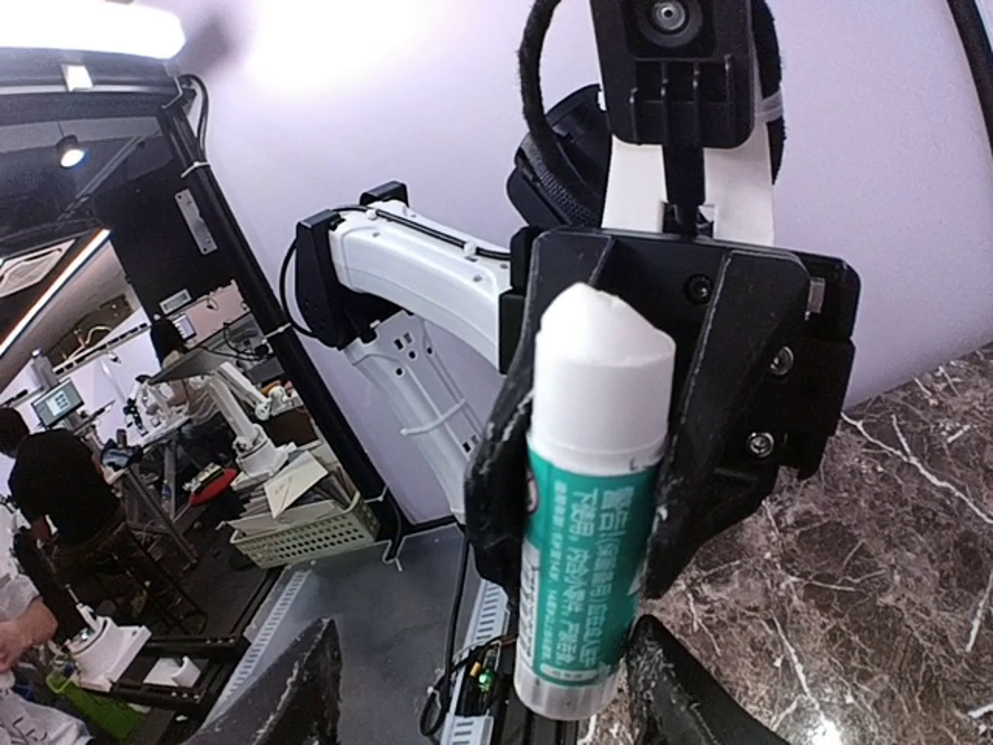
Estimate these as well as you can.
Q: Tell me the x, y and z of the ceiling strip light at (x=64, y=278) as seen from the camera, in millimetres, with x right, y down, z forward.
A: (-3604, -820, 3566)
